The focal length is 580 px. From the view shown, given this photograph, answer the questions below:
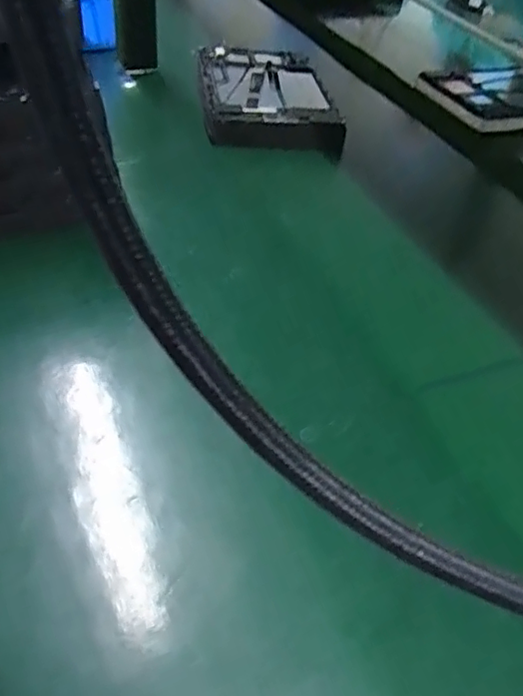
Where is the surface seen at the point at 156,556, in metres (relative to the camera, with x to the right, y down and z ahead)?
(-0.054, 0.108, 0.297)

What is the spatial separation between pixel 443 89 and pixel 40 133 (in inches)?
22.24

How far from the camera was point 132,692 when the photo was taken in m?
0.26

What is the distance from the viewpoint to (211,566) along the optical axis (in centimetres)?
29.1

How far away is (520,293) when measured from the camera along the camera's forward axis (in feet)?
4.21

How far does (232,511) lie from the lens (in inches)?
12.22

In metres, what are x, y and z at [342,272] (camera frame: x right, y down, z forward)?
(0.106, -0.097, 0.764)

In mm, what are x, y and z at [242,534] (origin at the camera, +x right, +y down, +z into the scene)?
(-10, 98, 301)

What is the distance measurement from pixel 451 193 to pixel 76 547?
129.5 centimetres

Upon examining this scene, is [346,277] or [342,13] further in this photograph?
[342,13]

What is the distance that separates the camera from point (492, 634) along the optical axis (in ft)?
0.90

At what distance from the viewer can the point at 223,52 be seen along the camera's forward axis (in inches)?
31.45

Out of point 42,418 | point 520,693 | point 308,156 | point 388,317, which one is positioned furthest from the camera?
point 388,317

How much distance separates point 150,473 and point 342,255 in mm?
487

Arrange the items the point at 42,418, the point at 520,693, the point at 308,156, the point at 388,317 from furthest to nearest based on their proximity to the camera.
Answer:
the point at 388,317 → the point at 308,156 → the point at 42,418 → the point at 520,693

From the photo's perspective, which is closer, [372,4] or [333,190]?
[333,190]

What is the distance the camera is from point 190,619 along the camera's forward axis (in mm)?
276

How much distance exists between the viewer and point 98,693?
0.831 feet

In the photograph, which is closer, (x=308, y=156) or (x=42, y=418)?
(x=42, y=418)

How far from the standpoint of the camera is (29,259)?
1.644 ft

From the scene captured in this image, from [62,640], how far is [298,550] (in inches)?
4.70

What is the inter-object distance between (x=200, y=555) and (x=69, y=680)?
79 mm

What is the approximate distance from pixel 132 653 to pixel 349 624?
4.07 inches
